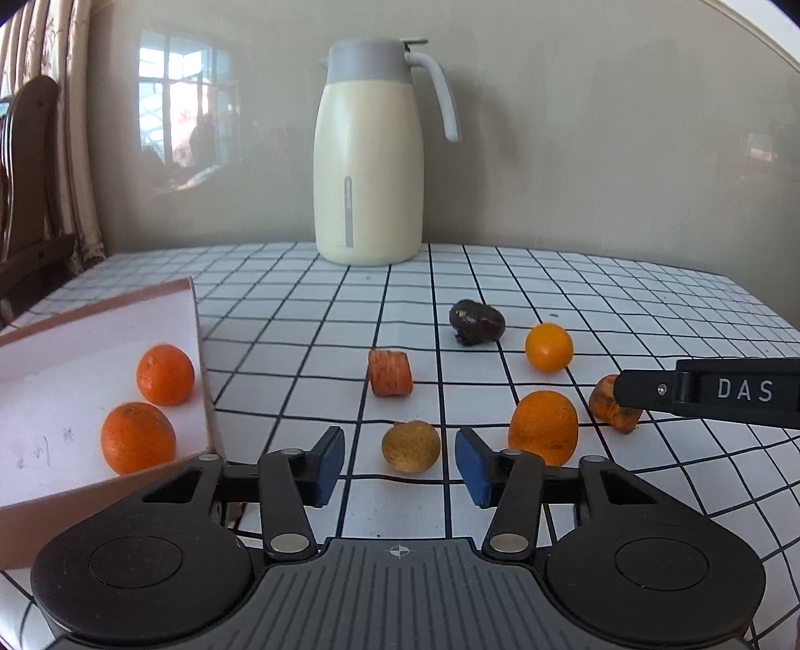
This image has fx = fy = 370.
<question>Suppose a person claims the cream thermos jug is farther from the lens than the small round brown fruit seen at (x=412, y=445). Is that person right or wrong?</question>
<answer>right</answer>
<question>Of the cream thermos jug and the small round brown fruit seen at (x=412, y=445), is the cream thermos jug the one that isn't nearer the camera?</question>
<answer>yes</answer>
